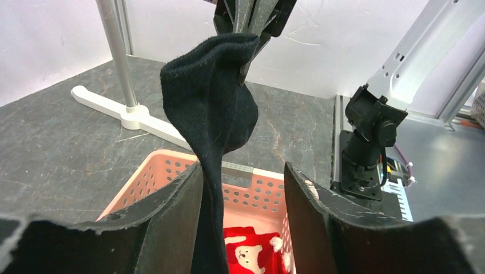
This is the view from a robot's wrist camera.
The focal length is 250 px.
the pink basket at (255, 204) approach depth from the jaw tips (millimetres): 75
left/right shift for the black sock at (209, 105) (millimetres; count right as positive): -19
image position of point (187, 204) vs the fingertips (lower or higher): lower
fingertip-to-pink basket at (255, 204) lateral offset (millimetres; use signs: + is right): 16
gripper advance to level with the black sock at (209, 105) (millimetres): 26
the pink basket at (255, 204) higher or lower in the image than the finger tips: lower
